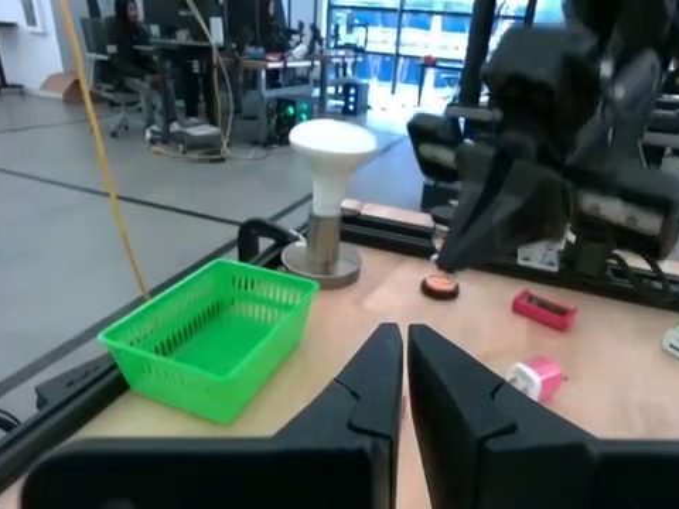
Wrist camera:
What is the direct line distance between the spot at (285, 88) and the spot at (478, 444) (feet)? Tell me briefly. About 15.2 feet apart.
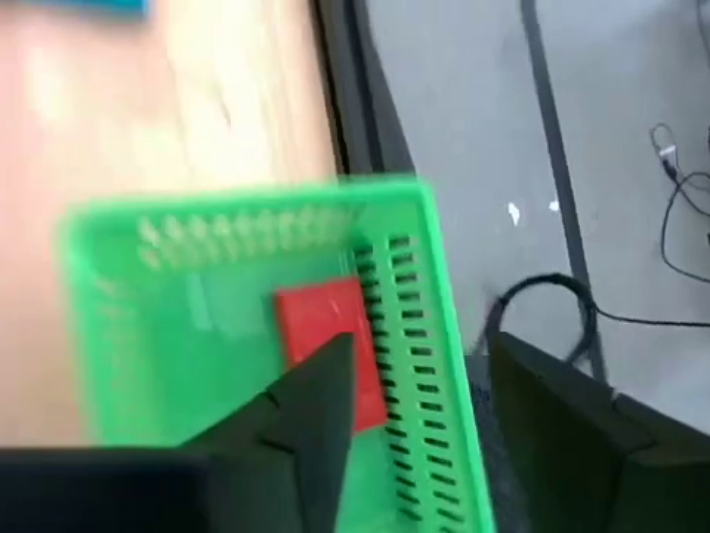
What is the direct line distance between the spot at (122, 437) and the spot at (151, 65) (feet)? Tell me briefly. About 0.5 feet apart.
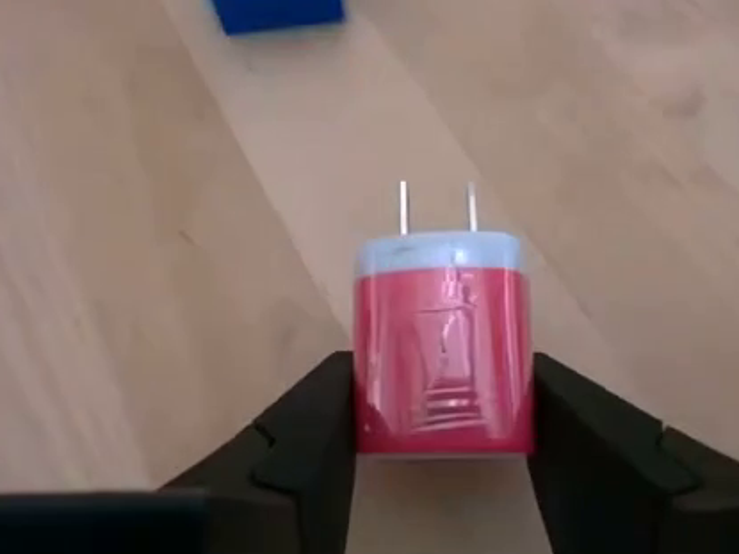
What is the direct line distance between the spot at (688, 451) and the spot at (155, 13) (feet)? Tell me briefly. About 0.6 feet apart.
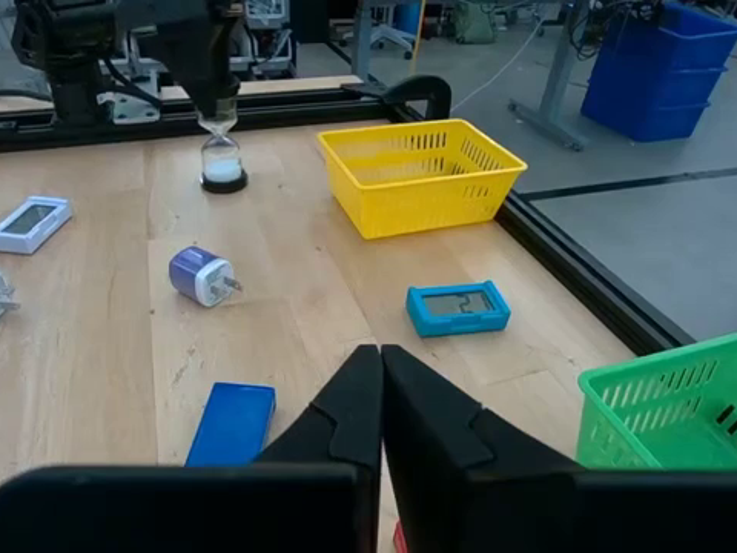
What is the direct line distance between the spot at (160, 456) and the spot at (505, 357) (feet)? Tell me briefly. About 0.7 feet apart.
